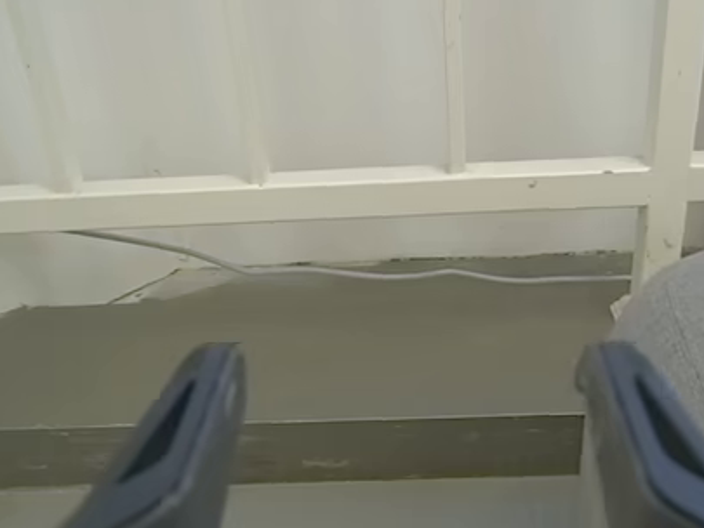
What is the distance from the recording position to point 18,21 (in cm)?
79.3

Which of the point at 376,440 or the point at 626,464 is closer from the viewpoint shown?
the point at 626,464

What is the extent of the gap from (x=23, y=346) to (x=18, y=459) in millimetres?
171

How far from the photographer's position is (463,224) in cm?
108.0

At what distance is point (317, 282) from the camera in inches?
41.67

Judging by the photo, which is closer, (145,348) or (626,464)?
(626,464)

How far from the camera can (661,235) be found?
833mm

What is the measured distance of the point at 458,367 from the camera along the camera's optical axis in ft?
2.800

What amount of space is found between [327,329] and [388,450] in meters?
0.191

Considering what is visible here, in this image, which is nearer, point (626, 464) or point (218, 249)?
point (626, 464)

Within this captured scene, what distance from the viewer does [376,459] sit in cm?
80.7

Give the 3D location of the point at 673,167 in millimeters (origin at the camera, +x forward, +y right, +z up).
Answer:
(801, 304, 91)

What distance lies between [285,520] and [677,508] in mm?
738

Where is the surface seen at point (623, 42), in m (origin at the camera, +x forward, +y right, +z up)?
(0.991, 0.315, 0.257)

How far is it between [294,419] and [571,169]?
356 mm

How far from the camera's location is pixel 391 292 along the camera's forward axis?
1014 millimetres

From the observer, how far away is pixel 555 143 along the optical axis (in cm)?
104.7

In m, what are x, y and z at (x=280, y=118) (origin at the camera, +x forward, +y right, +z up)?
(1.071, -0.089, 0.179)

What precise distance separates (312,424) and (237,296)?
290 mm

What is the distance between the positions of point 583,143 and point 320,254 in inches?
13.95

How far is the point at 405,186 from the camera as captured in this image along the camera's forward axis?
0.824 metres
